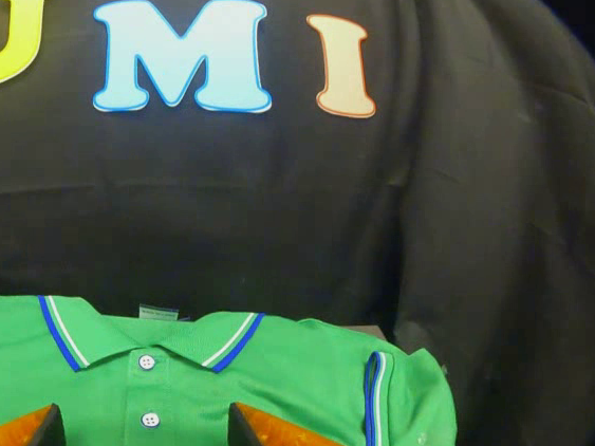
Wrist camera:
<question>Find a green polo shirt and give the pixel.</question>
<answer>x=146, y=401</answer>
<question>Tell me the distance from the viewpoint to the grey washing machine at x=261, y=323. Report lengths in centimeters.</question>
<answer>I can't tell, because I don't see any grey washing machine.</answer>
<question>depth of the black cloth wall at x=146, y=210
Report lengths in centimeters.</question>
<answer>The depth is 66.5 cm.</answer>
<question>how far away is the spot at pixel x=188, y=299 from the camera in this shot
Report lengths in centimeters.</question>
<answer>Somewhere near 77.2 cm.</answer>
